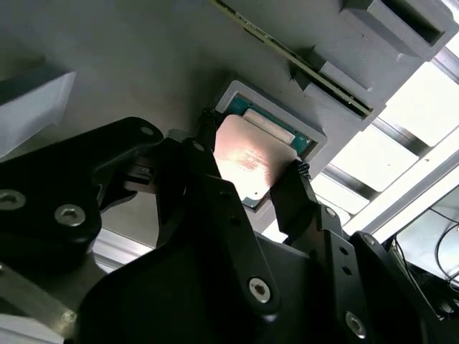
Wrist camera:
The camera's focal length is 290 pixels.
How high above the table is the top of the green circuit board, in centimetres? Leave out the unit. 1.6
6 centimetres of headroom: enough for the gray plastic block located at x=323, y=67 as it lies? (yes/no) Yes.
